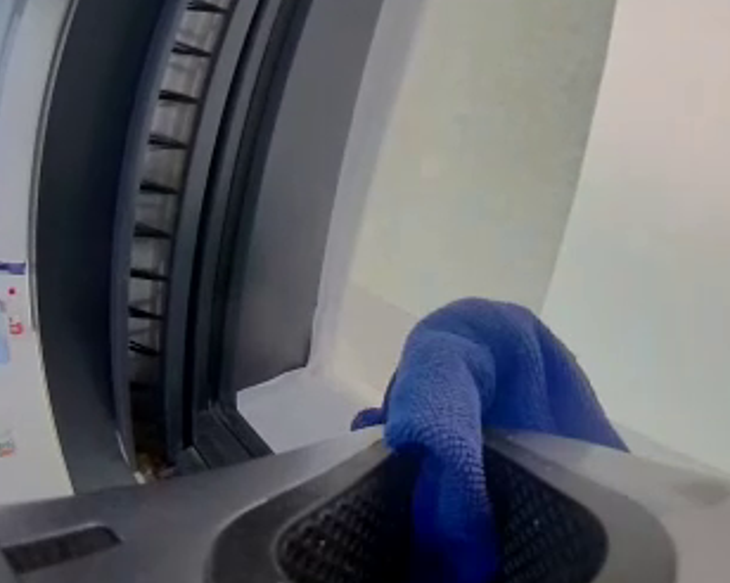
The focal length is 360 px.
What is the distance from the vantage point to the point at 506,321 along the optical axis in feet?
0.340

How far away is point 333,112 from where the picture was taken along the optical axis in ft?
0.404

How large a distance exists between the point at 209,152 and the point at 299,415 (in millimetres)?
103

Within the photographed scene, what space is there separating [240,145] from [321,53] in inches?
1.64

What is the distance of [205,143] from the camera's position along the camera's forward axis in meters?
0.108

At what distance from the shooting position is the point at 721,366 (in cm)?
7.2

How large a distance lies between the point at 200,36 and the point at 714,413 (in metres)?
0.196

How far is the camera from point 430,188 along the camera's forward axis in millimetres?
131

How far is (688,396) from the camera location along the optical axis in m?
0.079

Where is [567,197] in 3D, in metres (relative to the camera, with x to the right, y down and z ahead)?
(0.063, -0.029, 0.098)

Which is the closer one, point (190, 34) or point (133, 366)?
point (190, 34)

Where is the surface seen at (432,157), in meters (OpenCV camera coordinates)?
(0.025, -0.051, 0.129)

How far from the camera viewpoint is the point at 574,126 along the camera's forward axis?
0.093 m

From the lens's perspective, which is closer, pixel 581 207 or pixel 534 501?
pixel 534 501

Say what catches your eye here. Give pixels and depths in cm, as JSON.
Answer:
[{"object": "blue cloth", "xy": [472, 373], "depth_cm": 9.6}]

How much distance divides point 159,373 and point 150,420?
0.022 m

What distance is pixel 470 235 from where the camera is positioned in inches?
4.82
